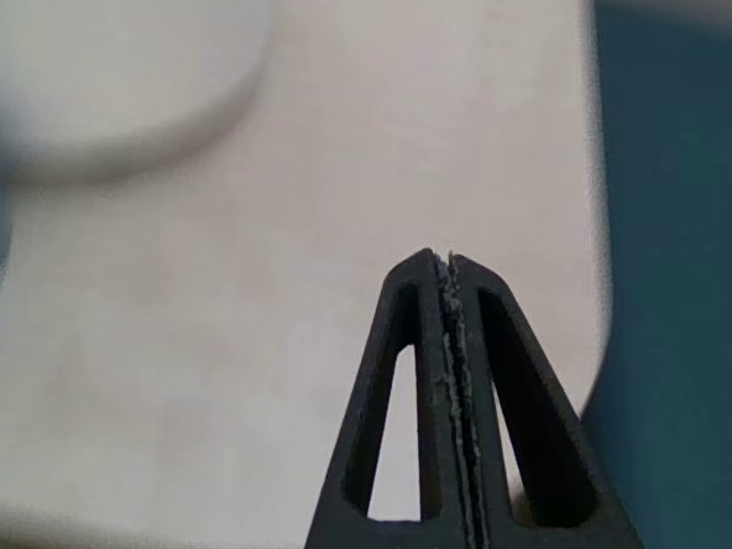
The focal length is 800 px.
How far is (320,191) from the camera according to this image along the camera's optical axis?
352mm

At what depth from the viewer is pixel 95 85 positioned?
1.001 feet

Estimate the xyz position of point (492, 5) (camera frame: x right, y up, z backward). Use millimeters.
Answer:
(78, 166, -497)

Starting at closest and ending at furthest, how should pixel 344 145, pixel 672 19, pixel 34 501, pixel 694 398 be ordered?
pixel 34 501, pixel 344 145, pixel 694 398, pixel 672 19

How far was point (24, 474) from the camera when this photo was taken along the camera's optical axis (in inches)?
9.48

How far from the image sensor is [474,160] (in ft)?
1.266

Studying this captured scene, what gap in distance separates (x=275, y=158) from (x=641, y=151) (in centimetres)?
68.1

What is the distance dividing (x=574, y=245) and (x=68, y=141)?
218 millimetres

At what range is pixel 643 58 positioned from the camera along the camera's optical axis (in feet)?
3.548

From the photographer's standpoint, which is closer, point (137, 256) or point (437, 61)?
point (137, 256)

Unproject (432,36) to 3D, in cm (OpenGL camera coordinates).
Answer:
(3.7, 13.6, -45.9)

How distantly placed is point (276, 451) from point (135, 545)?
5.4cm

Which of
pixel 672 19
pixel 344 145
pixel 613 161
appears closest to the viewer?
pixel 344 145

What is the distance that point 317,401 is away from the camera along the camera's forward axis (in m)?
0.277

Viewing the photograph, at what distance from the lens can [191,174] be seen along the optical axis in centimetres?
34.6

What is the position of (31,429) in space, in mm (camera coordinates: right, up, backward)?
(-108, -50, -251)

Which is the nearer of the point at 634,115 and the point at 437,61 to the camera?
the point at 437,61

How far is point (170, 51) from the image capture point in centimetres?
31.4

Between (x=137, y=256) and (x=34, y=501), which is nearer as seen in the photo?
(x=34, y=501)

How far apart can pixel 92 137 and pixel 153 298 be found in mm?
73

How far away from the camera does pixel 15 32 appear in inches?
11.14

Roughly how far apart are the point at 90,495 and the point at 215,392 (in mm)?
53

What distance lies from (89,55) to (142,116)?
0.035 meters
